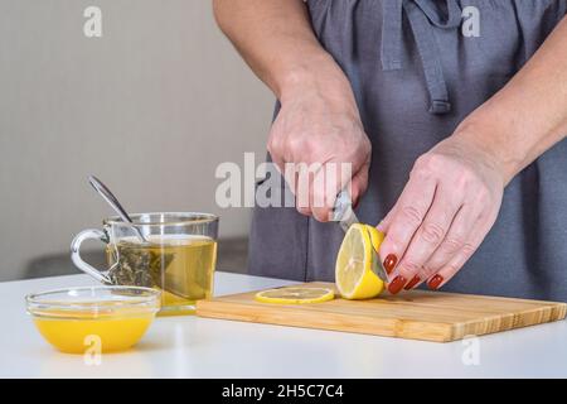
Please report the distance between the lens and the glass teacup at [158, 255]. I need it in feet. A rough figure will do.
Answer:
4 ft
What's nearer the camera in this picture, the glass bowl at [93, 317] or the lemon slice at [295, 296]?
Answer:
the glass bowl
Can you tell me whether the lemon slice at [295, 296] or the glass bowl at [93, 317] is the bigger object?
Answer:
the glass bowl
